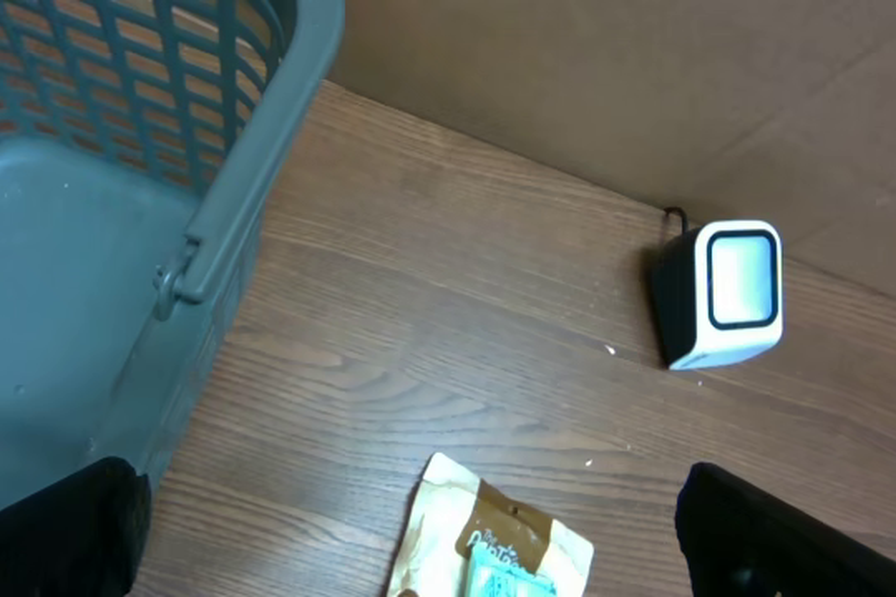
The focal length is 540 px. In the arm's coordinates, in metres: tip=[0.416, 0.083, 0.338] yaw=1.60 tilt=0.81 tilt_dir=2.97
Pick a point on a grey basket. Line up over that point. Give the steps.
Grey basket: pixel (34, 249)
Spot straight below the gripper: (302, 484)
Offset right in the image: about -0.216 m
Offset up in the image: about 0.166 m
Image right, in the arm's axes = (cos(yaw), sin(yaw)) = (cos(1.60), sin(1.60)) = (-0.029, 1.000)
Image up, in the arm's axes = (-sin(yaw), cos(yaw)) = (-1.000, -0.029)
Move = offset right * image right + offset up * image up = -0.216 * (-0.029, 1.000) + 0.166 * (-1.000, -0.029) = (-0.160, -0.221) m
Goal = tip + move = (0.416, 0.083) + (-0.160, -0.221) = (0.256, -0.138) m
Distance to move = sqrt((-0.160)^2 + (-0.221)^2) = 0.273 m
Lined up before the move (within 0.02 m)? 0.273 >= 0.02, so no
